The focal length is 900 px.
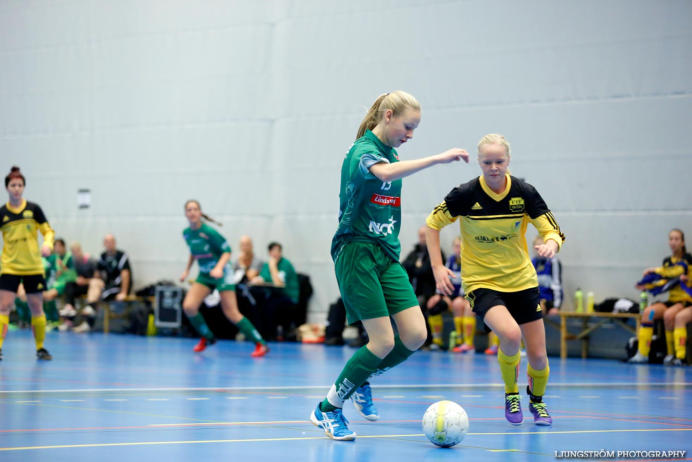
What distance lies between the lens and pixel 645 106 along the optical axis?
1338 cm

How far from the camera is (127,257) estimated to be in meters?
18.6

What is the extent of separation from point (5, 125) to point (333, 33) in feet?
29.9

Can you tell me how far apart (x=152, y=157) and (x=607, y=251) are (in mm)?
9758

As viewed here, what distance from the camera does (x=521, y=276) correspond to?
5.79 m

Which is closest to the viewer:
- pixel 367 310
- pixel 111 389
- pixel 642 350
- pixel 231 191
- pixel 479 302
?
pixel 367 310

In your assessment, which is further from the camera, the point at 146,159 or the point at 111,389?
the point at 146,159

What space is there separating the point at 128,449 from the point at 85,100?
16736 mm

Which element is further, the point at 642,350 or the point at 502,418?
the point at 642,350

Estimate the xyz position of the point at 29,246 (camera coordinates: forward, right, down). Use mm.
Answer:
(10219, -3602, 176)

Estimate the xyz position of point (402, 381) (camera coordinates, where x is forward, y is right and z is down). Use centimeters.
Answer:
(881, 55, 148)

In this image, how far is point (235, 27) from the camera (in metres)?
17.9

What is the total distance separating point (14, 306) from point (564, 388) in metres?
15.2

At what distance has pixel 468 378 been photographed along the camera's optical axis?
9359mm

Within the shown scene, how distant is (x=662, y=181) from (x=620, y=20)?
2.54m

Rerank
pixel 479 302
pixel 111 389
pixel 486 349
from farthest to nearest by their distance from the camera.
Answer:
pixel 486 349 → pixel 111 389 → pixel 479 302

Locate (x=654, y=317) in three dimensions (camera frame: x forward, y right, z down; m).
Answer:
(12.15, 4.17, 1.17)

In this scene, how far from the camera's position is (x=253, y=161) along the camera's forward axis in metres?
17.6

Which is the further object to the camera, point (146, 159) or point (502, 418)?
point (146, 159)

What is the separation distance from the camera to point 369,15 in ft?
53.0

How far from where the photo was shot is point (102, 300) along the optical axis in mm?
18266

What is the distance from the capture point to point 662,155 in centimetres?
1325

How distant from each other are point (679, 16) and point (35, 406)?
10.8 metres
